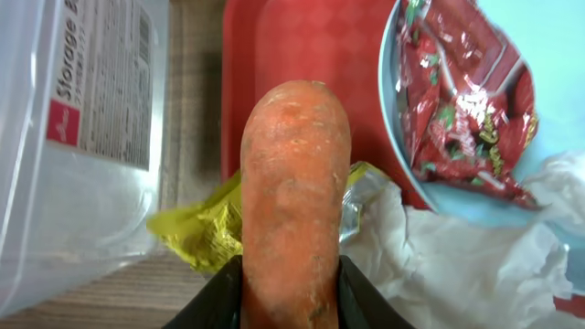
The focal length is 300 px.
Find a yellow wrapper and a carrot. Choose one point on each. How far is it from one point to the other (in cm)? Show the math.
Yellow wrapper: pixel (206, 228), depth ≈ 10.7 cm
Carrot: pixel (294, 191), depth ≈ 8.5 cm
Offset across the image ≈ 3.5 cm
Depth offset = 10.7 - 8.5 = 2.2 cm
Straight-line distance = √(offset across the image² + depth offset²) = √(3.5² + 2.2²) = 4.1 cm
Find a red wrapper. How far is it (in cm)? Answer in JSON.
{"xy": [457, 100], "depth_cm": 13.7}
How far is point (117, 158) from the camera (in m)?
0.116
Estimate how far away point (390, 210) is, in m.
0.126
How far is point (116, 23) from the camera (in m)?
0.113
